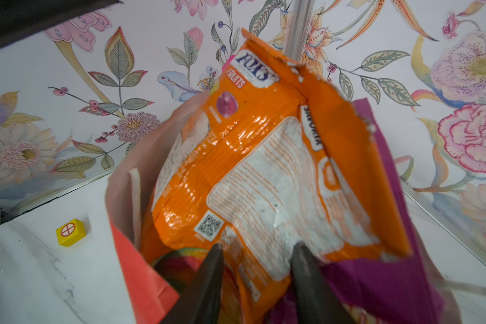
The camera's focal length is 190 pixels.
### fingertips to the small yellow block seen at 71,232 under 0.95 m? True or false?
True

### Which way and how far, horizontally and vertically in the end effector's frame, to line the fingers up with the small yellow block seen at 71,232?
0.313 m to the left, 0.173 m down

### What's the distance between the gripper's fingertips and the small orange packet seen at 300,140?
Around 0.058 m

